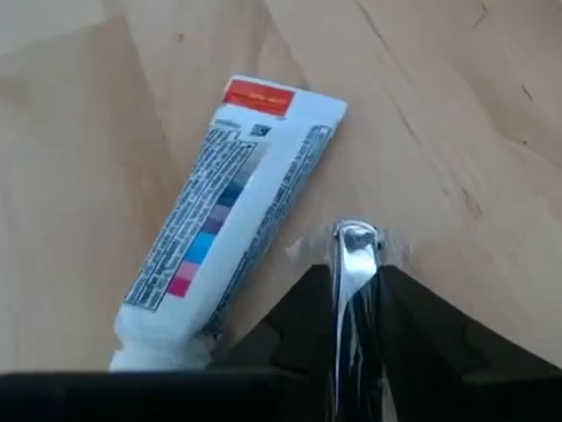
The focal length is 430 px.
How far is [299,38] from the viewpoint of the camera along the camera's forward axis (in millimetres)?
123

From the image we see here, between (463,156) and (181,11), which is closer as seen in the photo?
(463,156)

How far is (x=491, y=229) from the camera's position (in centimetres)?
10.0

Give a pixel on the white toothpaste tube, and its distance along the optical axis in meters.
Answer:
(234, 208), 0.092 meters

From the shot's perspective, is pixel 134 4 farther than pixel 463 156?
Yes

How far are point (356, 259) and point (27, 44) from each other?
114 millimetres

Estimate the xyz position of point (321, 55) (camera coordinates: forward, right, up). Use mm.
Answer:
(120, 12, 43)

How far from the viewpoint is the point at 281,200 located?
0.095 metres

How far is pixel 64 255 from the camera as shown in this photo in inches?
4.29

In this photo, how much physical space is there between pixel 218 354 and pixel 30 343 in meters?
0.044

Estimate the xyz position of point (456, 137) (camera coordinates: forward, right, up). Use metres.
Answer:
(0.108, 0.045, 0.019)

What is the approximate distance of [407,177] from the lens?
10.6cm

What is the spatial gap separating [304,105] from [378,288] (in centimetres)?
4.5

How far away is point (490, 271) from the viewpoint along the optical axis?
0.097 m

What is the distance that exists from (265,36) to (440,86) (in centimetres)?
5.1

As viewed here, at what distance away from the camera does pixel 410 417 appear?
0.076m

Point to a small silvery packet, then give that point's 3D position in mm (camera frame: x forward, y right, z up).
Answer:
(355, 253), at (96, 17, -10)

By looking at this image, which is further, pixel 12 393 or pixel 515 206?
pixel 515 206

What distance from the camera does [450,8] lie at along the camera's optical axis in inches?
4.80
